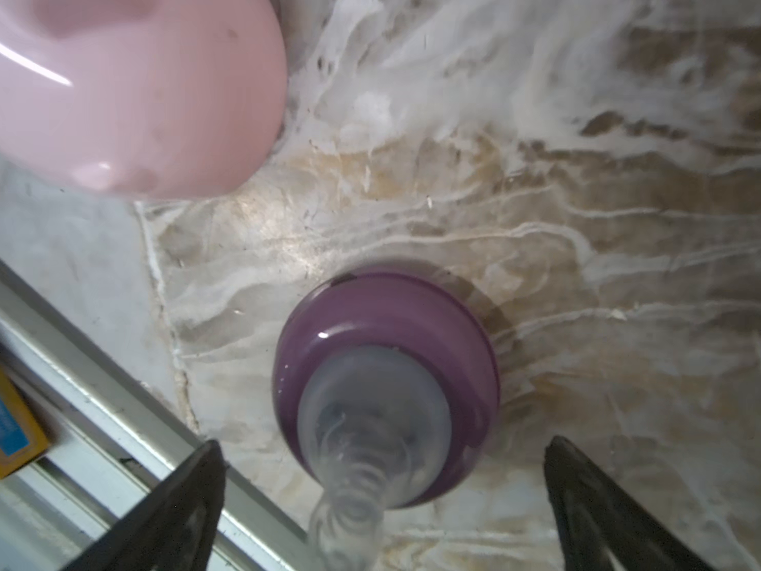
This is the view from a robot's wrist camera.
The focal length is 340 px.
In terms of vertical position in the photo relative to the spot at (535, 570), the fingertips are further up.
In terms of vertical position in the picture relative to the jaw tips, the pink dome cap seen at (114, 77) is further up.
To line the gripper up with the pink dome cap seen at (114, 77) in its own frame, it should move 49 millimetres to the left and 88 millimetres up.
